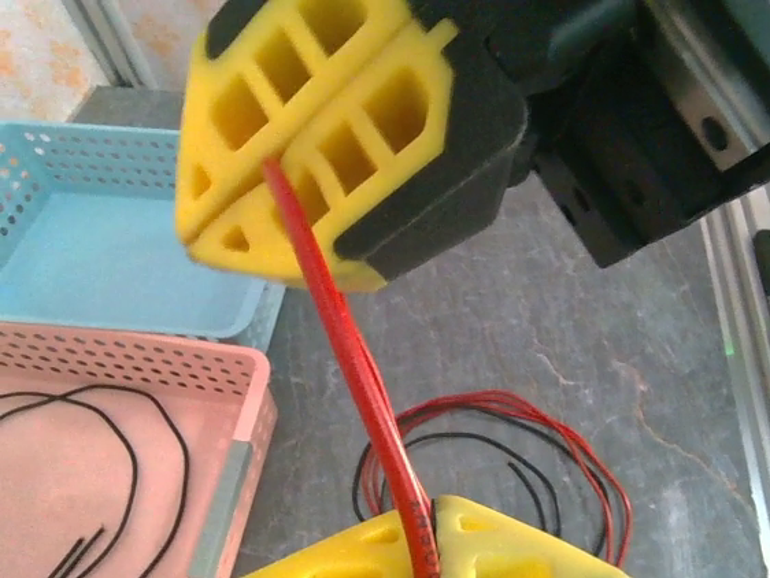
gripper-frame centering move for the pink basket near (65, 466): Left 28.0cm, down 19.4cm
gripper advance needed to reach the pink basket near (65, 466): 24.2cm
